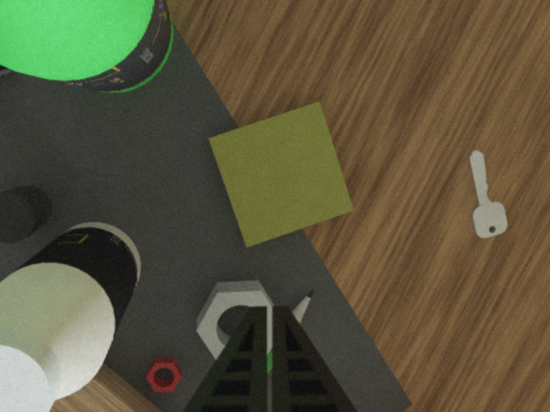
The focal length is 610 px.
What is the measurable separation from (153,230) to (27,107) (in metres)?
0.087

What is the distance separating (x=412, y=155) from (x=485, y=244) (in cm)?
6.7

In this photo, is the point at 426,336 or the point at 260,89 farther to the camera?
the point at 426,336

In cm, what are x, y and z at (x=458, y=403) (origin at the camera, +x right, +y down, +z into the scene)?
(10.7, 11.5, 35.5)

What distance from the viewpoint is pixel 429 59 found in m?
0.325

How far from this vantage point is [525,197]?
34.1 cm

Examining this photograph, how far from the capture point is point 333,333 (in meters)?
0.340

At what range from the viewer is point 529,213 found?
1.125ft

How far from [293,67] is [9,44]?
169 mm

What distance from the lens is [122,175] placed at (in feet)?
1.038

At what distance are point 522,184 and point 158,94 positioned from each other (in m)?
0.204

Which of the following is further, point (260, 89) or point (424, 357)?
point (424, 357)

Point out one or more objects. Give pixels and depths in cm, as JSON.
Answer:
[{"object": "key", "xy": [485, 207], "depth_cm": 33.6}, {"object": "tile", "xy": [281, 173], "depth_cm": 31.5}, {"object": "cap", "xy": [15, 214], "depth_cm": 28.3}, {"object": "bottle", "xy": [45, 324], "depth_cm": 19.4}, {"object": "nut", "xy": [224, 300], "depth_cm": 31.0}]

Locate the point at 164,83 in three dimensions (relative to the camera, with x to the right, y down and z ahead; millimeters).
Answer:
(-56, -62, 312)

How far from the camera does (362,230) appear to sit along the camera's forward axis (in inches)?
13.15

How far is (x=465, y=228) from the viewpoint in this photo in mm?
340

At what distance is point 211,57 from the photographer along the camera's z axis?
313mm
